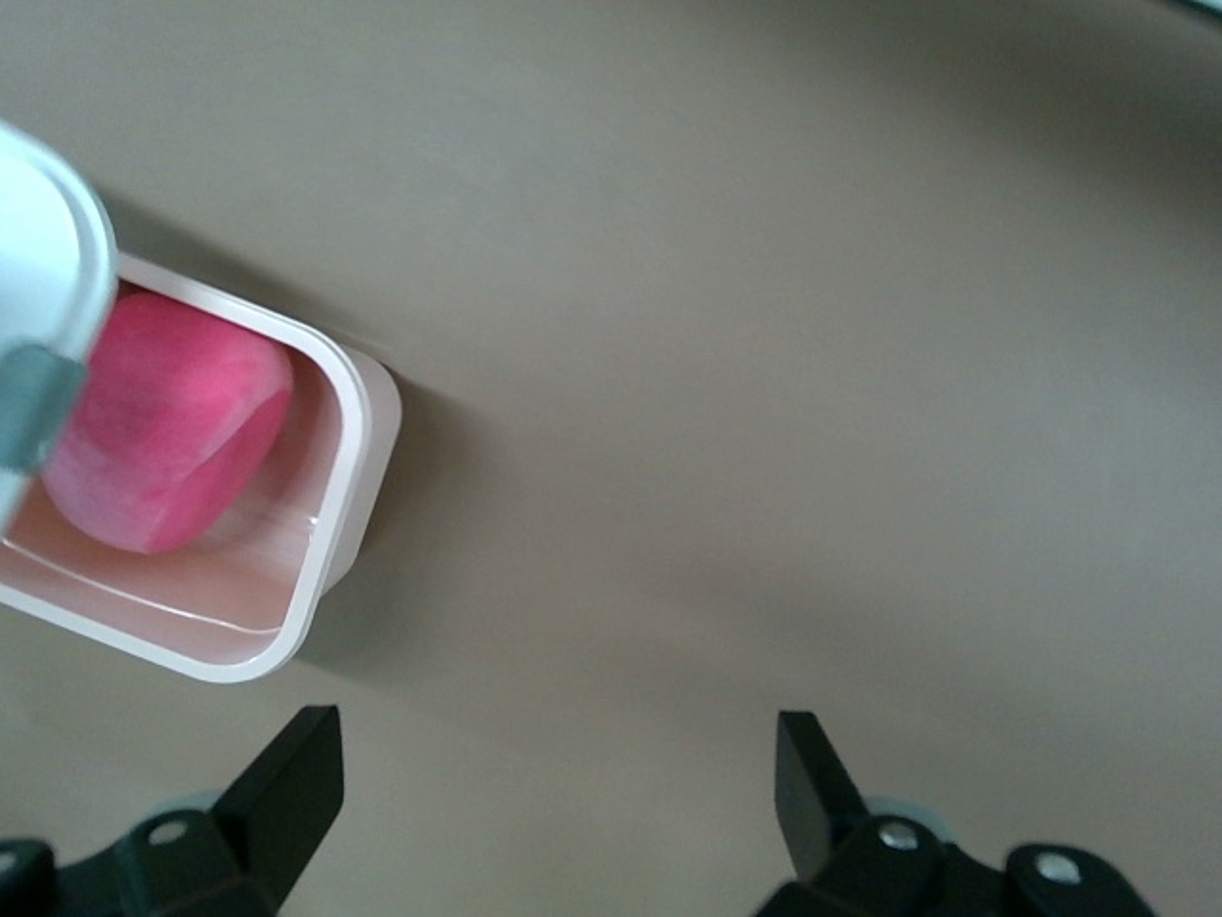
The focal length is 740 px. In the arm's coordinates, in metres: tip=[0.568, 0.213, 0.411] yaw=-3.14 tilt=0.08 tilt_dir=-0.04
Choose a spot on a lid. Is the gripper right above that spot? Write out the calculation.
Lid: at (58, 239)
Going straight down, the gripper lands at: (638, 478)
Offset right in the image ≈ -0.296 m
Offset up in the image ≈ 0.152 m
Image right, in the arm's axes = (cos(yaw), sin(yaw)) = (cos(-3.14), sin(-3.14)) = (-1.000, -0.002)
Image up, in the arm's axes = (-sin(yaw), cos(yaw)) = (0.002, -1.000)
Move = offset right * image right + offset up * image up = -0.296 * (-1.000, -0.002) + 0.152 * (0.002, -1.000) = (0.296, -0.151) m
New position = tip + move = (0.568, 0.213) + (0.296, -0.151) = (0.864, 0.062) m
Length of the move = sqrt(0.296^2 + (-0.151)^2) = 0.332 m
Lined up (within 0.02 m)? 0.332 >= 0.02, so no
